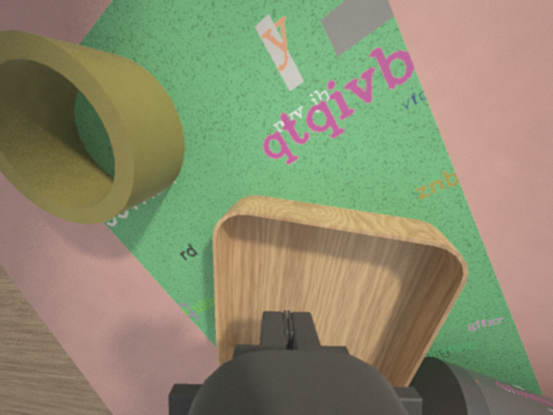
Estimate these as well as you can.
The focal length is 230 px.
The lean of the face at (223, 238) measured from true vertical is 0°.
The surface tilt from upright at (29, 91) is 0°.
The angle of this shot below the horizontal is 64°.
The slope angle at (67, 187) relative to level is 90°.
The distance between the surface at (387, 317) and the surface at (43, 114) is 28.3 centimetres.
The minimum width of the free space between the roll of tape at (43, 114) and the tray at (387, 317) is 4.6 centimetres.
